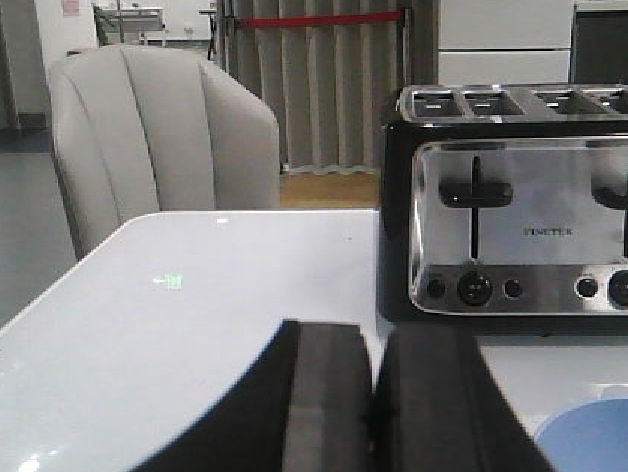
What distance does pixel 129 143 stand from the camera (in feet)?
5.130

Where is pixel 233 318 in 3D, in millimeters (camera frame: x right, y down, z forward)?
(-69, 71, 646)

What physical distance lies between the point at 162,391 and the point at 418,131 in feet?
0.864

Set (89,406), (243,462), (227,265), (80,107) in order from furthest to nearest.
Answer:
(80,107), (227,265), (89,406), (243,462)

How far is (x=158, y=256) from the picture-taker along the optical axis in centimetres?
80.7

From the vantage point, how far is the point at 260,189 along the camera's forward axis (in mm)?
1672

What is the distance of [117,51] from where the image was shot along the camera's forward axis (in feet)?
5.138

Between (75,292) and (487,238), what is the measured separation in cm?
39.7

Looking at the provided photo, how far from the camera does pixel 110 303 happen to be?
0.691m

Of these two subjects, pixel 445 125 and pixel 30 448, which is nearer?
pixel 30 448

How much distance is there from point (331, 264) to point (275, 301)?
0.337ft

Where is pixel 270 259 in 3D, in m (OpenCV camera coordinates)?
(-0.045, 0.025, 0.781)

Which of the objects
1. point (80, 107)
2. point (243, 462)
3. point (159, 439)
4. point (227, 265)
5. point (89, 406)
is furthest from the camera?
point (80, 107)

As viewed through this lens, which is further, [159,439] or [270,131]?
[270,131]

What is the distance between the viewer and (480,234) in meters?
0.553

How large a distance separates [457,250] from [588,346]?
127 millimetres

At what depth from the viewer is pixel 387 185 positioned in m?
0.557

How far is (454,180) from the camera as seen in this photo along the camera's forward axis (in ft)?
1.776

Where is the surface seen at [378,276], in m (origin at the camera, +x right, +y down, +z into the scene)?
(0.052, 0.033, 0.592)

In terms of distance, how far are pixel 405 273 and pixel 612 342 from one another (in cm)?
17.3

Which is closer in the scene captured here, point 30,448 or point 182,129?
point 30,448

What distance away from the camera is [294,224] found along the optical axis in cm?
89.3

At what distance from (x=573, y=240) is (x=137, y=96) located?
121.5cm
